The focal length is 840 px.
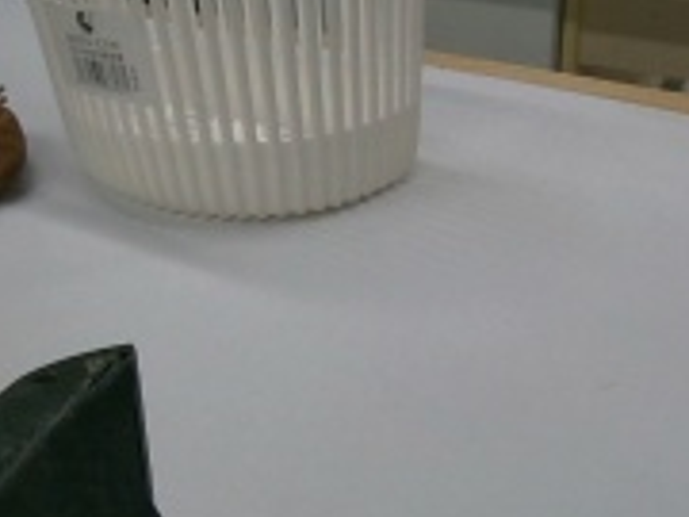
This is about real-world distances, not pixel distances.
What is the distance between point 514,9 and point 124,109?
1.322 meters

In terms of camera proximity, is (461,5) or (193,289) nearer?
(193,289)

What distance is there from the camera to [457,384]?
0.217m

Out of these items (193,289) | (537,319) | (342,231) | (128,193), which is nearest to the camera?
(537,319)

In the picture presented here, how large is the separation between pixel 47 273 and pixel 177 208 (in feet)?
0.169

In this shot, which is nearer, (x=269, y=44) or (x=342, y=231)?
(x=269, y=44)

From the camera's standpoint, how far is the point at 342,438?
0.202 metres

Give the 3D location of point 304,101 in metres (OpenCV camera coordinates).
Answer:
(-0.013, -0.052, 0.288)

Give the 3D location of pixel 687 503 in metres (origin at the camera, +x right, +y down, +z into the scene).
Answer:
(0.076, 0.054, 0.173)

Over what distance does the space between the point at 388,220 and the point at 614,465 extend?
14.5cm

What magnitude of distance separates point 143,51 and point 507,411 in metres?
0.167

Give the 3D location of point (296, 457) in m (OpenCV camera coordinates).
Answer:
(-0.011, 0.047, 0.197)

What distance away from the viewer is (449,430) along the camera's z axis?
0.201m

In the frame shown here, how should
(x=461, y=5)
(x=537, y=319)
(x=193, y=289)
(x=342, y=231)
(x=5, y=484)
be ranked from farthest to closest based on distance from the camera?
1. (x=461, y=5)
2. (x=342, y=231)
3. (x=193, y=289)
4. (x=537, y=319)
5. (x=5, y=484)

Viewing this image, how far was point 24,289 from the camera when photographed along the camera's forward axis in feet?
0.910

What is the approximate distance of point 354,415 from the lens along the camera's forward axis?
0.210m

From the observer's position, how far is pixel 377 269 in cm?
27.6

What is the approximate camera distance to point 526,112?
40.6cm

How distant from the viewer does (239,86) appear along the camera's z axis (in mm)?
282

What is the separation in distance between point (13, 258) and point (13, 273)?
1.3 centimetres

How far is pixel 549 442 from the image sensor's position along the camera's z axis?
0.640ft

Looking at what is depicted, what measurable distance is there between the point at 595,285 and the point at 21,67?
1.257ft

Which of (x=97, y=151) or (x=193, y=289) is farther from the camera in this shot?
(x=97, y=151)
